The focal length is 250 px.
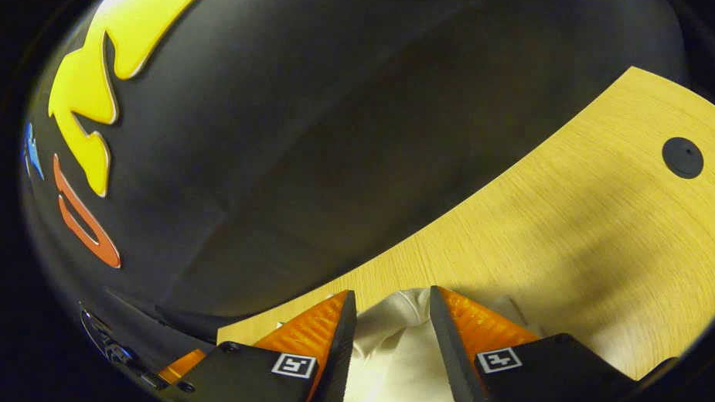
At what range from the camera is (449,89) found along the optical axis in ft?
0.607

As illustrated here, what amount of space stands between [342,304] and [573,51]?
35.2cm

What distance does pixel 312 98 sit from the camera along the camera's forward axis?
185 millimetres

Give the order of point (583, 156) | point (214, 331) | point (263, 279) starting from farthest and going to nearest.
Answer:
point (214, 331)
point (263, 279)
point (583, 156)

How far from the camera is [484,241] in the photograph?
218 mm

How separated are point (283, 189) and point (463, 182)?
193 mm

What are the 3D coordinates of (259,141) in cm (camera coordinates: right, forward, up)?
(-9.0, 20.6, 5.8)

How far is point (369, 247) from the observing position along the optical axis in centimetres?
31.4

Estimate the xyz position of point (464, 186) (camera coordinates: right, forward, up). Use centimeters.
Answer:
(12.0, 26.1, 1.7)

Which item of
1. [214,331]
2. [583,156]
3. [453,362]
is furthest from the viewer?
[214,331]

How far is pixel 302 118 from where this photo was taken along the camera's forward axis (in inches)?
7.72

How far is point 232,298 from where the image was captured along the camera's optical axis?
38.5 centimetres

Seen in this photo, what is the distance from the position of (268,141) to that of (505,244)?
24.2cm

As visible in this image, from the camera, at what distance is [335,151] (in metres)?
0.221

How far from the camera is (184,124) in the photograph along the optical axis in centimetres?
18.3

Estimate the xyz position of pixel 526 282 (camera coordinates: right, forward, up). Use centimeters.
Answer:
(13.8, 16.2, -8.1)

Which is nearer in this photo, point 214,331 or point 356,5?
point 356,5

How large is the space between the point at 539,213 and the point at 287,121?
24.9 centimetres

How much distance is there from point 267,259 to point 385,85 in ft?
0.916

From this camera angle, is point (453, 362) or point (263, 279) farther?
point (263, 279)

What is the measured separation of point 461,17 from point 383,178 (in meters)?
0.191

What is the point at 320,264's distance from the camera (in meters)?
0.331

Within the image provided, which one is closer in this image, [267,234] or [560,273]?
[560,273]
